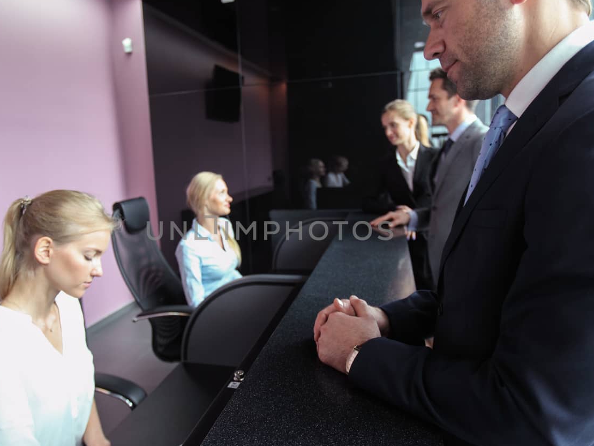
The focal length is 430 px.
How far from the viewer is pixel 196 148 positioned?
4254mm

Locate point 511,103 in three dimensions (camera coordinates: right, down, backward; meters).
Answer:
(0.35, -0.20, -0.74)

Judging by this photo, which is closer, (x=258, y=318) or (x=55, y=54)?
(x=258, y=318)

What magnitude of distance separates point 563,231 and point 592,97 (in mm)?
177

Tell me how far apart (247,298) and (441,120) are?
160cm

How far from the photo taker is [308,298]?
51.6 inches

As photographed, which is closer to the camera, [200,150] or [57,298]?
[57,298]

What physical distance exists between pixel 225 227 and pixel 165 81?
2.03m

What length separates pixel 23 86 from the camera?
315cm

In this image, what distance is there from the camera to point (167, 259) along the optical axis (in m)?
4.64

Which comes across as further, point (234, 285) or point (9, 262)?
point (234, 285)

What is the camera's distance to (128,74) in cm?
425

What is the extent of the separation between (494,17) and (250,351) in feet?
2.62

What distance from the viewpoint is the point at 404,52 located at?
3.83 m

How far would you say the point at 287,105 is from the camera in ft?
13.5

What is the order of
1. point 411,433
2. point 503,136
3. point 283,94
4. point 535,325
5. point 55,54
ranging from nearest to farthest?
point 535,325
point 411,433
point 503,136
point 55,54
point 283,94

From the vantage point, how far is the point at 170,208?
440cm

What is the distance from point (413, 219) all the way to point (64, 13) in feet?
10.9

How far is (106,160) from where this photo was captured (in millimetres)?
4125

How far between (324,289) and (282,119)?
298 centimetres

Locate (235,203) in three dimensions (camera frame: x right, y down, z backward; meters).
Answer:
(-0.62, -0.19, -4.27)

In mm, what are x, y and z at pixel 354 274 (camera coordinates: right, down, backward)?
(210, 192, -1618)

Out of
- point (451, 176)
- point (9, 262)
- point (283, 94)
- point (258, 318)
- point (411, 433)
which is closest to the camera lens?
point (411, 433)
